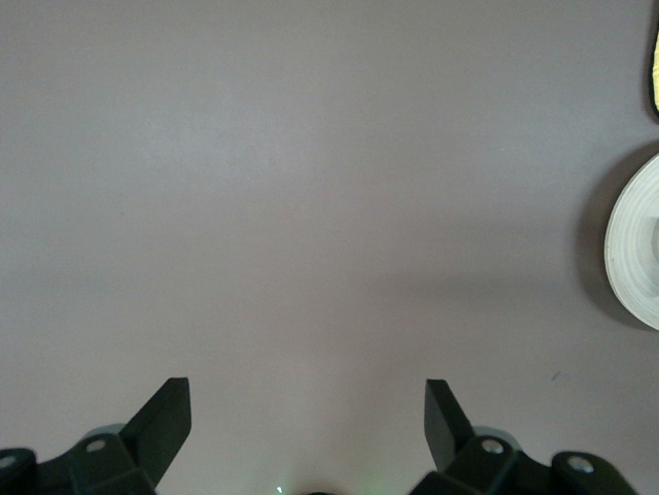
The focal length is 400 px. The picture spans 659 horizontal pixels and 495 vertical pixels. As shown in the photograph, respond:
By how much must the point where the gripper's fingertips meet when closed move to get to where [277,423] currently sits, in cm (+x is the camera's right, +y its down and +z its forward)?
(-8.6, 23.7, 53.1)

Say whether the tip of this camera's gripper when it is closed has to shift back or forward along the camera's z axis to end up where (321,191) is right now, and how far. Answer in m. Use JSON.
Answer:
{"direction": "forward", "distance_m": 0.454}

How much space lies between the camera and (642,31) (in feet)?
1.833

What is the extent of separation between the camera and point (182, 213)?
635 millimetres

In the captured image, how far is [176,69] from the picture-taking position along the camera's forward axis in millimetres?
596

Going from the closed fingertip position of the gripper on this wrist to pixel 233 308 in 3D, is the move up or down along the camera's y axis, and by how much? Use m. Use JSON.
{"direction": "down", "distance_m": 0.032}

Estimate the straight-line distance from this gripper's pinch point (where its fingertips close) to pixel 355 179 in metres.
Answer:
0.483

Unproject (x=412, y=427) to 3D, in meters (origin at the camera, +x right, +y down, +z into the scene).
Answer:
(0.137, 0.302, 0.685)

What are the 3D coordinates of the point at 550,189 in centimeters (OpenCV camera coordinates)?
(33.1, -9.5, 60.4)

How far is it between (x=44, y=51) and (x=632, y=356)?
1.040 meters

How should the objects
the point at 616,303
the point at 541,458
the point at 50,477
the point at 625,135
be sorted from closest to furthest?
the point at 50,477, the point at 625,135, the point at 616,303, the point at 541,458

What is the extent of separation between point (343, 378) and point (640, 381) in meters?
0.490

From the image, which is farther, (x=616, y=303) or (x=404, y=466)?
(x=404, y=466)

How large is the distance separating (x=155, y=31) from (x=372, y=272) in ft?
1.602

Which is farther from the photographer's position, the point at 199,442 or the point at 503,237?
the point at 199,442

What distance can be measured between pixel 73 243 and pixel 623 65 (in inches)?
34.85

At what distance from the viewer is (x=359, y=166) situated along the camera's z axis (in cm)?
60.9

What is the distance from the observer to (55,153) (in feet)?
2.056

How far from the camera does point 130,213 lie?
25.17 inches

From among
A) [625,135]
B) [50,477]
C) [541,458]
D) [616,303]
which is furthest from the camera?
[541,458]

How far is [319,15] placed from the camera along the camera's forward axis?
0.574m

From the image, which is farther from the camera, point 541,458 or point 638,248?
point 541,458

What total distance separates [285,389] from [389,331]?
205 millimetres

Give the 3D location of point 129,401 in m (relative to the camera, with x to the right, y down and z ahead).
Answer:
(-0.360, 0.265, 0.701)

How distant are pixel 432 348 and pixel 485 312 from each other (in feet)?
0.335

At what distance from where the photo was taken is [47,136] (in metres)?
0.622

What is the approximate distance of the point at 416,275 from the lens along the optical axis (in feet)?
2.088
